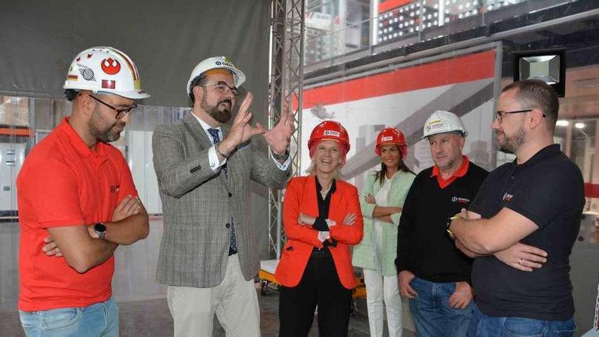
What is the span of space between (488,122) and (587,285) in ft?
5.31

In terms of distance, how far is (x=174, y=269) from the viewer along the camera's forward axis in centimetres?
227

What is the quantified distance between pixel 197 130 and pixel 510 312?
1.65m

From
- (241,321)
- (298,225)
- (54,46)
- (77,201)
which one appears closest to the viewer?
(77,201)

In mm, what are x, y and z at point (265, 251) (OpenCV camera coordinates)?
(-487, 1201, 6875)

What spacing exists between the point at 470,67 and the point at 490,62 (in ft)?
0.76

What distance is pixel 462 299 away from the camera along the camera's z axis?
2660 millimetres

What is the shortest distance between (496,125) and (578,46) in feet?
7.89

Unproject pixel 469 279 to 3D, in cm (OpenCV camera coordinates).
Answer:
(97, 64, 273)

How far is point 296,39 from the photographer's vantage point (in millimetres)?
6461

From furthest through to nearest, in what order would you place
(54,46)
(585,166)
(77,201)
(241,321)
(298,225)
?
1. (54,46)
2. (585,166)
3. (298,225)
4. (241,321)
5. (77,201)

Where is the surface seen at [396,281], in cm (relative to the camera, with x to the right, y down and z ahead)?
(82, 95, 401)

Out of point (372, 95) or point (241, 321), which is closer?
point (241, 321)

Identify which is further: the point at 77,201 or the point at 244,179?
the point at 244,179

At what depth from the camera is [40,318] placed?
167 cm

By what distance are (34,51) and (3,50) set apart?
0.30 meters

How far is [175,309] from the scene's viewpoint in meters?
2.29

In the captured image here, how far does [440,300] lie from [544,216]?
1140 millimetres

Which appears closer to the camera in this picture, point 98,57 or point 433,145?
point 98,57

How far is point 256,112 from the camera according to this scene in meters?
6.61

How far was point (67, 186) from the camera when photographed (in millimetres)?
1655

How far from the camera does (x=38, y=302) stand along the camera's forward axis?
167 centimetres

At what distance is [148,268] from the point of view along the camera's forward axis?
261 inches
